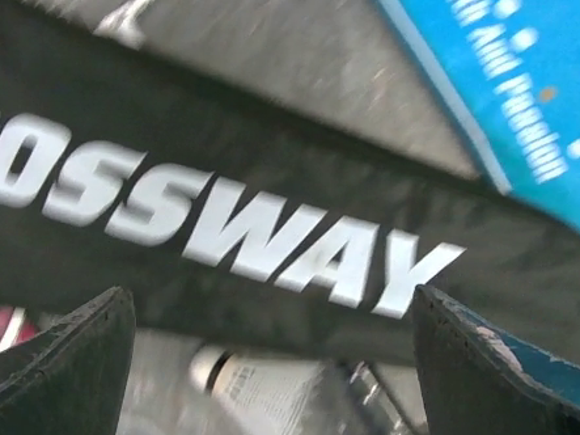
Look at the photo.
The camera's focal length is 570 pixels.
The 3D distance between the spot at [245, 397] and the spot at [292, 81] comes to 8.3 inches.
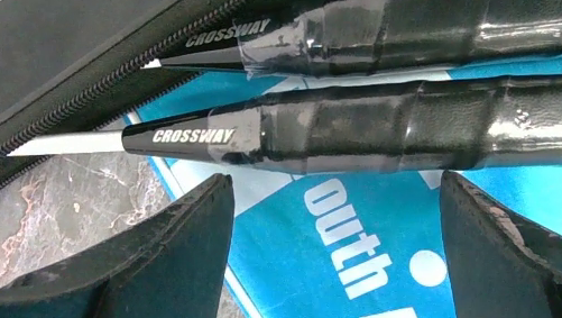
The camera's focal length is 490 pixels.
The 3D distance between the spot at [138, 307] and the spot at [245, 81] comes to 3.8 inches.
